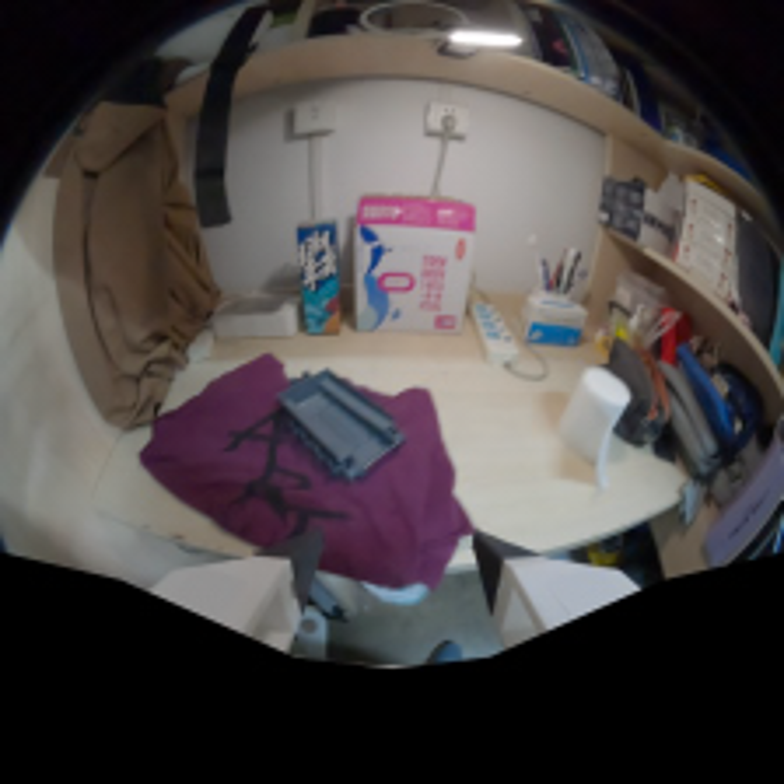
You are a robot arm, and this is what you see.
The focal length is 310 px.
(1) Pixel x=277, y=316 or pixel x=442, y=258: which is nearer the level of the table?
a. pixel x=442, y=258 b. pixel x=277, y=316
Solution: b
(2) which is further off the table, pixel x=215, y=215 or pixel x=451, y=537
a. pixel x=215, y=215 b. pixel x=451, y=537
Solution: a
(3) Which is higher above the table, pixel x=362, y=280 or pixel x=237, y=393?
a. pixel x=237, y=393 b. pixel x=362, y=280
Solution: b
